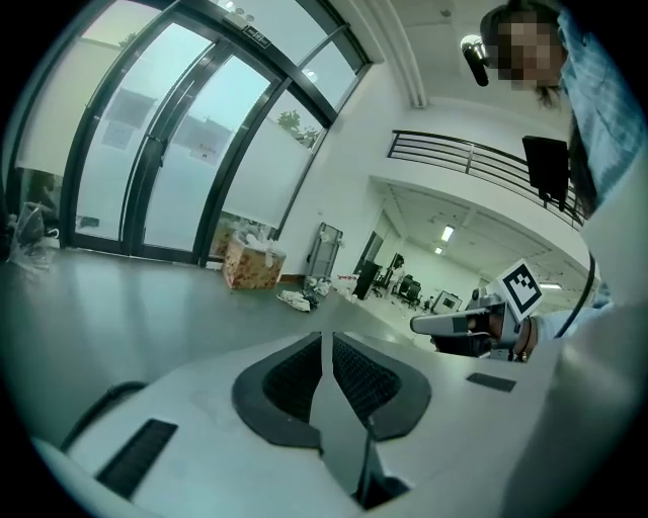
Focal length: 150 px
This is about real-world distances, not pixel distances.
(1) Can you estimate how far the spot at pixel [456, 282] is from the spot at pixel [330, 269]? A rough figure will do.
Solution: About 6.2 m apart.
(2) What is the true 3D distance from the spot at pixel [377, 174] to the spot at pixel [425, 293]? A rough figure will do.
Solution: Best guess: 5.8 m.
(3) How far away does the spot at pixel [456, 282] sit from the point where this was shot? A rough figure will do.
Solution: 5.6 m from the camera.
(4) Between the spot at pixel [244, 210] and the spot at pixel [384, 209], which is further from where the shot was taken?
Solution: The spot at pixel [384, 209] is further away.
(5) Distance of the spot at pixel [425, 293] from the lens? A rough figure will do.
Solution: It's about 6.1 m away.
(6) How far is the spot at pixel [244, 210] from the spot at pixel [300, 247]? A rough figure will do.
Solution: Roughly 1.0 m in a straight line.
